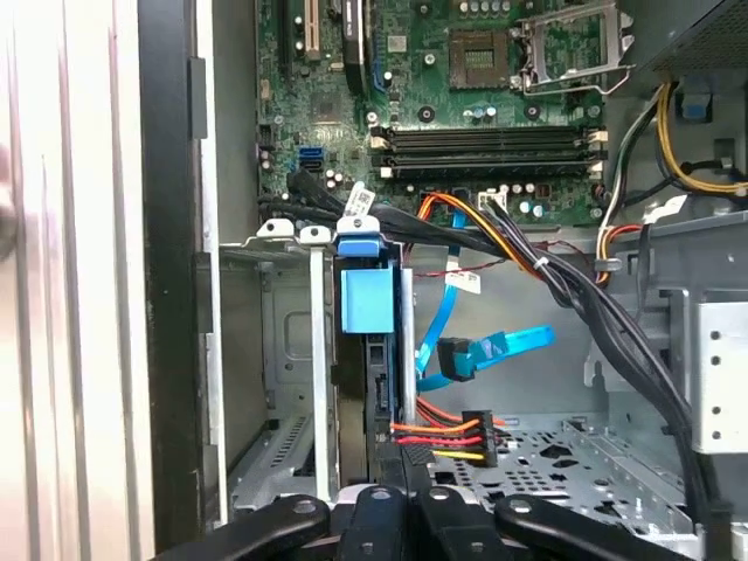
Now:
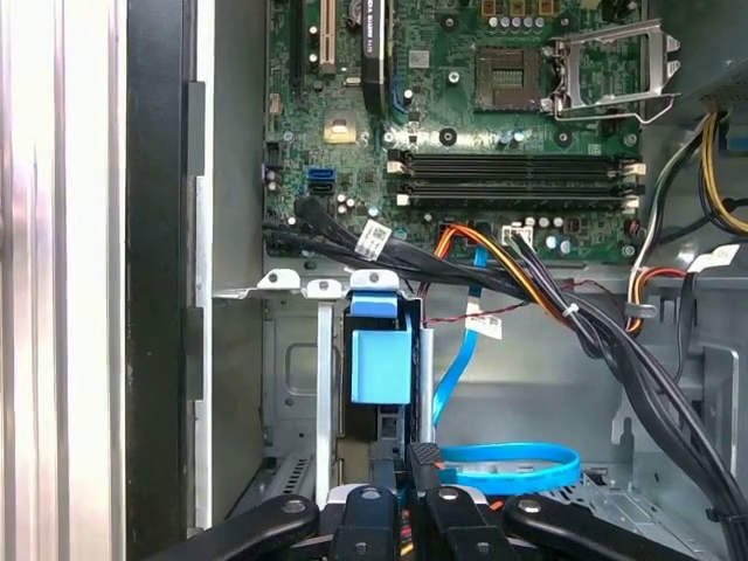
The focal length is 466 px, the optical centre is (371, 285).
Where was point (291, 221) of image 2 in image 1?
[285, 196]
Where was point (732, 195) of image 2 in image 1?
[689, 159]
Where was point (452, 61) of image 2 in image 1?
[428, 44]
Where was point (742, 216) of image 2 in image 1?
[698, 177]
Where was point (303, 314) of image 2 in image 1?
[298, 285]
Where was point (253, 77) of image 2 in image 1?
[244, 64]
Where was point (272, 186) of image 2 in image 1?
[266, 165]
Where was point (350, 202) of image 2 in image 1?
[338, 177]
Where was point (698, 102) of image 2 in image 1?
[652, 73]
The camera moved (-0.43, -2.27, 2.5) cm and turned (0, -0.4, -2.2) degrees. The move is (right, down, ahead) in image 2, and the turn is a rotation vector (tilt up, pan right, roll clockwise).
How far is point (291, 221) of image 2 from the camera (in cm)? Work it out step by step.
Same point in image 1: (285, 196)
Lens distortion: small
Without the rotation = (285, 196) rotated by (0, 0.4, 2.2) degrees = (292, 193)
Shift in y = 193 - 221 = -28 px
Pixels from centre = 193 - 285 = -92 px
Depth = (focal length × move down - pixels from centre × move ahead) / shift = (466 × (-2.27) - (-92) × 2.5) / (-28) = (-1057.82 - (-230)) / (-28) = -827.82 / (-28) = 29.6 cm
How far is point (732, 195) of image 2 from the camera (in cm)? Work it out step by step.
Same point in image 1: (689, 159)
Lens distortion: small
Without the rotation = (689, 159) rotated by (0, 0.4, 2.2) degrees = (698, 171)
Shift in x = 698 - 732 = -34 px
Pixels from centre = 698 - 371 = 327 px
Depth = (focal length × move right - pixels from centre × move ahead) / shift = (466 × (-0.43) - 327 × 2.5) / (-34) = (-200.38 - 817.5) / (-34) = -1017.88 / (-34) = 29.9 cm
